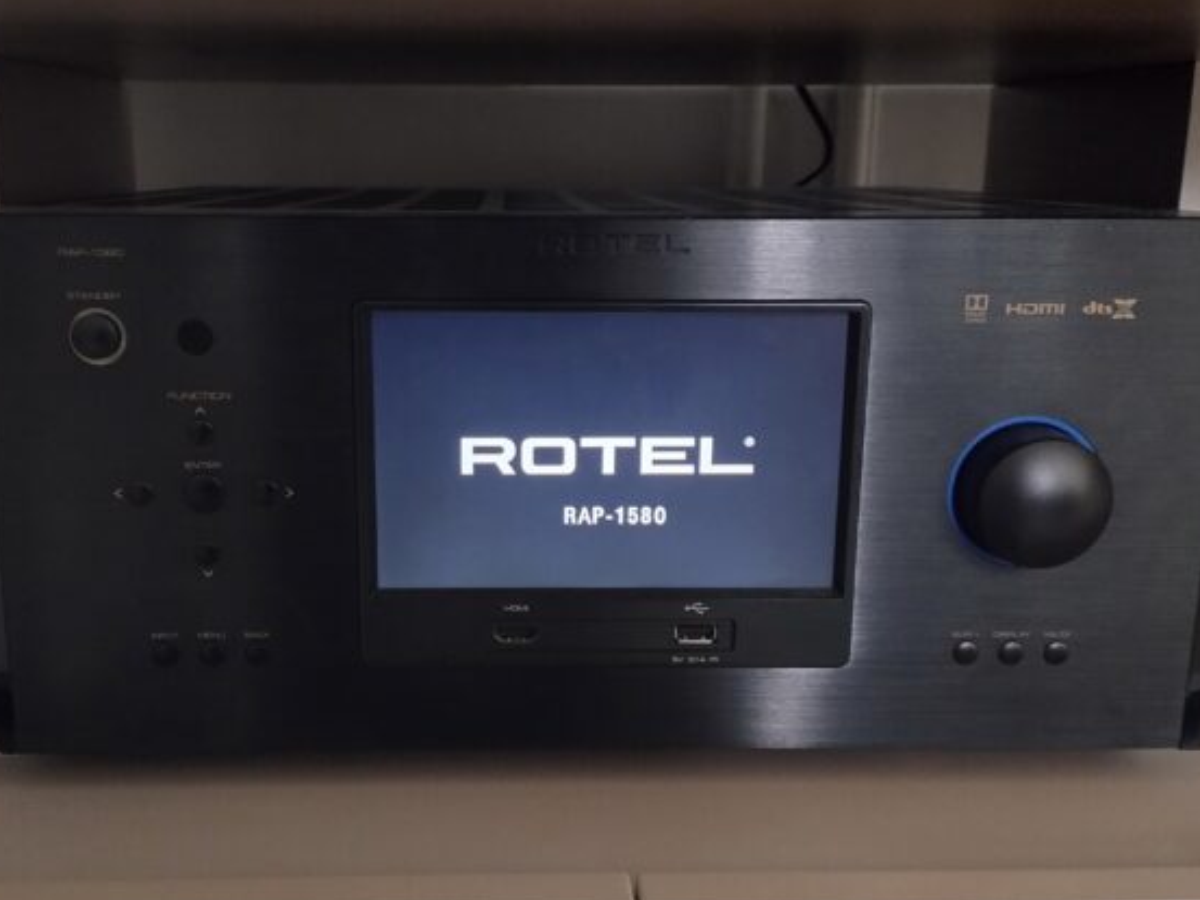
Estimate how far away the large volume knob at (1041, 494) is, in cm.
40.1
